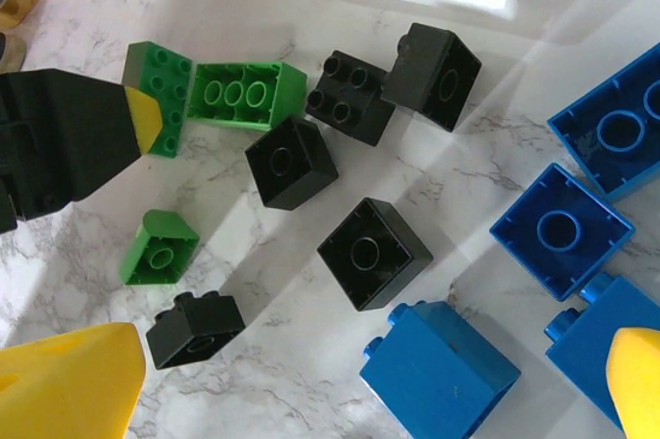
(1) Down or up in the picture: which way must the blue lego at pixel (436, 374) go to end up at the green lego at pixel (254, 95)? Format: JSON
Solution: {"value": "up"}
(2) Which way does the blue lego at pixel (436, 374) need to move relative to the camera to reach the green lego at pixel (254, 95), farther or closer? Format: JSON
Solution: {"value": "farther"}
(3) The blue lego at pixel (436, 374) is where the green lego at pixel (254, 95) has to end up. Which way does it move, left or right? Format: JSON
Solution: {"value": "right"}
